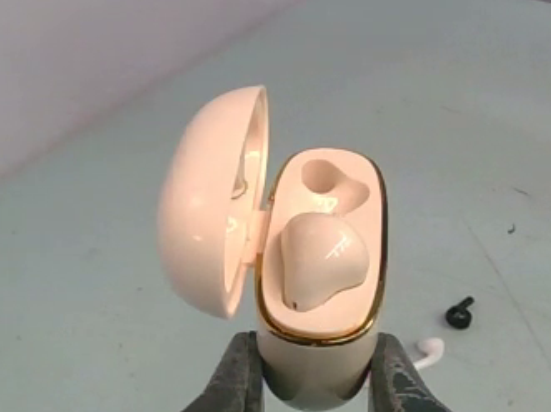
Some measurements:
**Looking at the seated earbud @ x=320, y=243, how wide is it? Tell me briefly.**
I'd say 1.4 cm.

